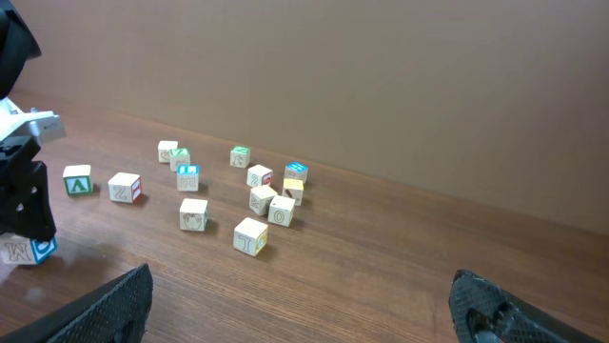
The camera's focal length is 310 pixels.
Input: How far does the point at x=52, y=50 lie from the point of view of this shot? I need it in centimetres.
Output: 72.7
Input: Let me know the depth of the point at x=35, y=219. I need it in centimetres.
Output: 28.7
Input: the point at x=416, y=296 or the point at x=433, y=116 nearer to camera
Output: point at x=416, y=296
